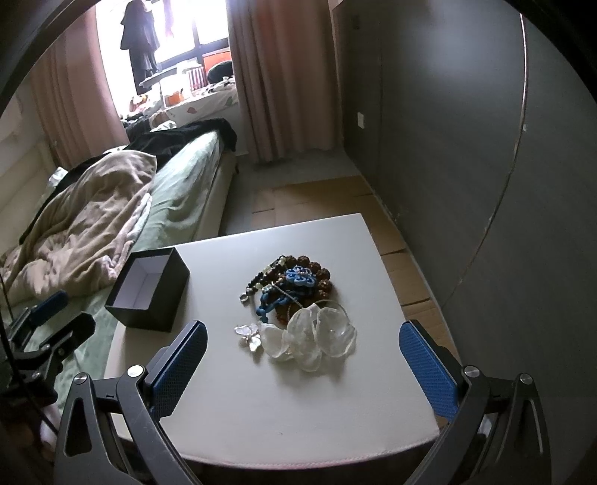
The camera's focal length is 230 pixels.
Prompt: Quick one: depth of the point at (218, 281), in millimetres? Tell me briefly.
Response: The z-distance from the camera to the point at (218, 281) is 333 millimetres.

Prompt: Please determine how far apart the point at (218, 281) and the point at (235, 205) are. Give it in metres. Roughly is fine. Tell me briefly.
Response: From the point at (218, 281) to the point at (235, 205) it is 1.04 metres.

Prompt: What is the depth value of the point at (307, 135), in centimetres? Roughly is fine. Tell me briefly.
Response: From the viewpoint of this photo, the point at (307, 135) is 149 centimetres away.

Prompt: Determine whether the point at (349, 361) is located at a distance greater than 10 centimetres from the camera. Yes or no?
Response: yes

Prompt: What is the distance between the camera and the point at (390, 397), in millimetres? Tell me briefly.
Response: From where the picture was taken, the point at (390, 397) is about 192 millimetres away.

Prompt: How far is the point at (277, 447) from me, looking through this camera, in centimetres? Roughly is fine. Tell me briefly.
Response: The point at (277, 447) lies at roughly 17 centimetres from the camera.

